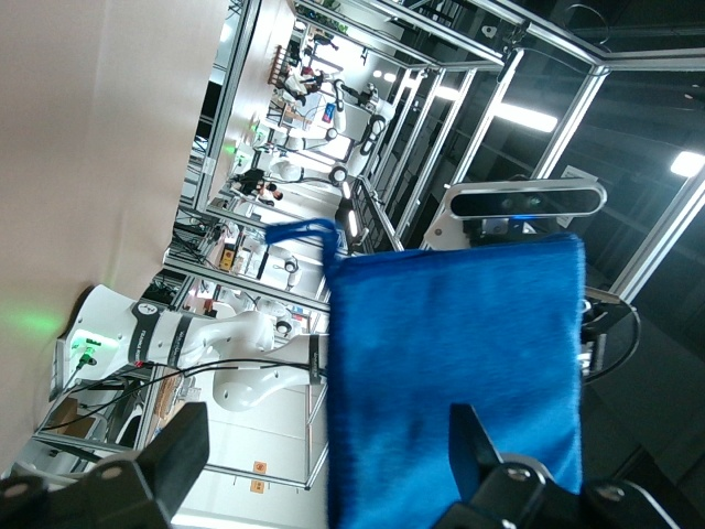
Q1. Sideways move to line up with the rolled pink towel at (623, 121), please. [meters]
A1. no rolled pink towel in view

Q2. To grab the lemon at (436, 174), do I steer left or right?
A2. not in the image

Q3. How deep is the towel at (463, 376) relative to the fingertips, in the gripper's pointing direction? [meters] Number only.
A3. 0.025

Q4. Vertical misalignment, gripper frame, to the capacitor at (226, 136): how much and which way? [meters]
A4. not visible

